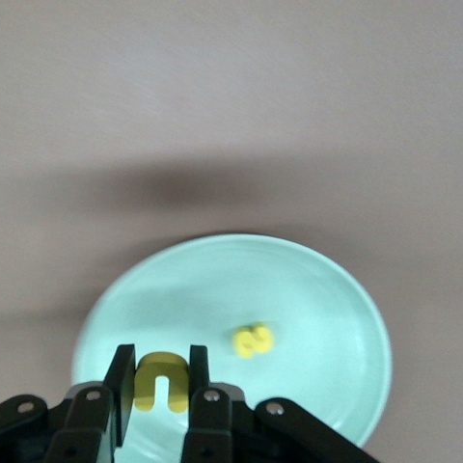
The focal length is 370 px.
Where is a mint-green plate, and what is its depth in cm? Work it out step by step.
Location: (202, 288)
Edge pixels: (104, 294), (391, 357)
Span in pixels = √((391 - 104)² + (357 - 294)²) = 294 px
Actual span ≈ 18.2 cm
Distance = focal length × actual span / span in pixels = 370 × 18.2 / 294 = 22.9 cm
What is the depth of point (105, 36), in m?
0.208
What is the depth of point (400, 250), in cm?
24.0
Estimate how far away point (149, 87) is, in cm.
21.5
